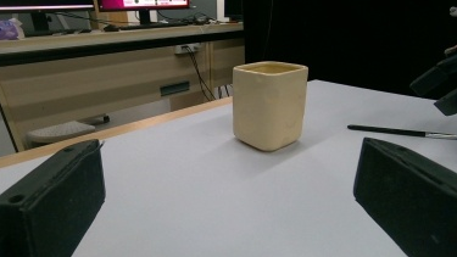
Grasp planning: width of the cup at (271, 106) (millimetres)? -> 98 millimetres
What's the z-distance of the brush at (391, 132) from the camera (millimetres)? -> 402 millimetres
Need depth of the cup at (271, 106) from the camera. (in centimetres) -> 33.4 centimetres
